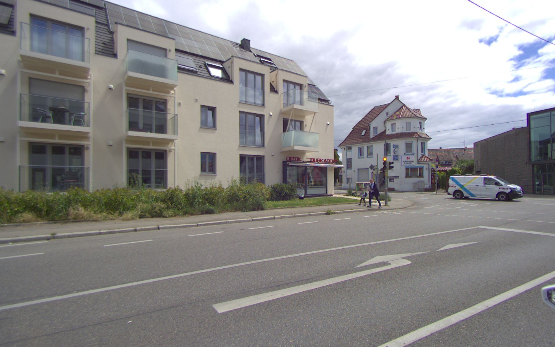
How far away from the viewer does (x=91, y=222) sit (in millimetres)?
9332

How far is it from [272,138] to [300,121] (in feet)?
10.4

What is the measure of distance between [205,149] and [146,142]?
11.0 ft

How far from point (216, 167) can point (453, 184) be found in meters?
20.6

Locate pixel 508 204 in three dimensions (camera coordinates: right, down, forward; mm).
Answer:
(14607, 1750, 18130)

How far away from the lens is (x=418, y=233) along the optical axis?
27.1ft

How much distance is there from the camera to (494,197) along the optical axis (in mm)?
22653

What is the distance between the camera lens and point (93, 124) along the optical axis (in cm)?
1394

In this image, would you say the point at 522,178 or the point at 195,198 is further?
the point at 522,178

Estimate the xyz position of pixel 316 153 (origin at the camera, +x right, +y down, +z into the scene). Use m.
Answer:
(2.97, -1.69, 22.95)

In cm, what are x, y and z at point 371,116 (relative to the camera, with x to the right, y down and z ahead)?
(1449, -885, 4482)

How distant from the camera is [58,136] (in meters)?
13.1

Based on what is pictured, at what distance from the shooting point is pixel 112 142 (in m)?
14.4

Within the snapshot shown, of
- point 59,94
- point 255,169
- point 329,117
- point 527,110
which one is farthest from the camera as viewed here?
point 527,110

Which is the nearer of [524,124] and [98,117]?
[98,117]

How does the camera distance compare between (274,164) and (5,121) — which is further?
(274,164)

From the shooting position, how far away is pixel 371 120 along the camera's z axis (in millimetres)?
44949

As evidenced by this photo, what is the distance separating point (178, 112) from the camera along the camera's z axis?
16.4m

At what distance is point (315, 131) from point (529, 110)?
1251 inches

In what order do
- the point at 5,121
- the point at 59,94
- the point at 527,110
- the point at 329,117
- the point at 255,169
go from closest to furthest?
the point at 5,121 < the point at 59,94 < the point at 255,169 < the point at 329,117 < the point at 527,110

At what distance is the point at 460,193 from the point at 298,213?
18.8 meters

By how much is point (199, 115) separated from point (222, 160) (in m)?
2.95

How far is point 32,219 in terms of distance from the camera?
9.18 metres
